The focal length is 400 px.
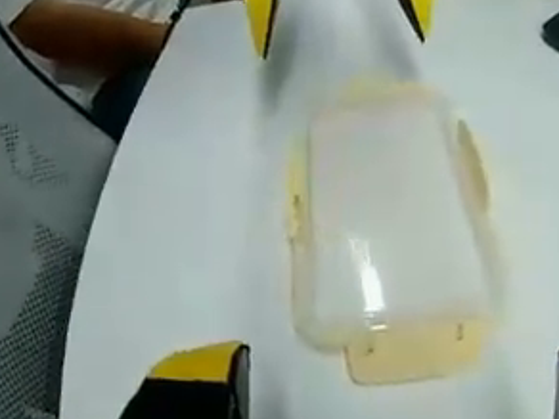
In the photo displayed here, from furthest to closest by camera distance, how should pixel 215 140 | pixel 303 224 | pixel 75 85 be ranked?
1. pixel 75 85
2. pixel 215 140
3. pixel 303 224

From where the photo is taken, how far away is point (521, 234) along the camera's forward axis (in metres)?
0.199

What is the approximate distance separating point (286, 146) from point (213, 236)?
0.080 metres

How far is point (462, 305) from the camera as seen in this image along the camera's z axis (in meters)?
0.186

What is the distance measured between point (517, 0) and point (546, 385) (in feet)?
1.348

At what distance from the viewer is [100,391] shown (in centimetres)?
19.3

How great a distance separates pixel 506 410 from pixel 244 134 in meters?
0.237

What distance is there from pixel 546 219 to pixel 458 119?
0.098 metres

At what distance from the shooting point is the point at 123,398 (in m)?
0.190

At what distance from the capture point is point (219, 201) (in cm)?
25.3

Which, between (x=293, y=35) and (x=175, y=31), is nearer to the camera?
(x=293, y=35)

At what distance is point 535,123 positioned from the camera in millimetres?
244

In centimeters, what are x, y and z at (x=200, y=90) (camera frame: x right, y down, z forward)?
(-7.0, -9.6, 32.6)

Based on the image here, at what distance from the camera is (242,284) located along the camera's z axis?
21.8 cm

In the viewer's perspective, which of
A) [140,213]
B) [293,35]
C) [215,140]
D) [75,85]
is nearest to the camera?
[140,213]

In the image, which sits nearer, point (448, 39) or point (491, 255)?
point (491, 255)

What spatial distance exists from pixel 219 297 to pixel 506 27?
35.6cm

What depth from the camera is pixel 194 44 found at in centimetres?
37.6

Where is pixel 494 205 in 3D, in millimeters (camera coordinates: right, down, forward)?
(126, 0, 214)

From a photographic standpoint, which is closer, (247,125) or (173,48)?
(247,125)

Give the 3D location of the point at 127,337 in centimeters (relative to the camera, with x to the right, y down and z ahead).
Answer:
(-8.9, 7.3, 21.0)

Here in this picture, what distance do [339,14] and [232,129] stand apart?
0.183m

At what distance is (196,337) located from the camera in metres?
0.205
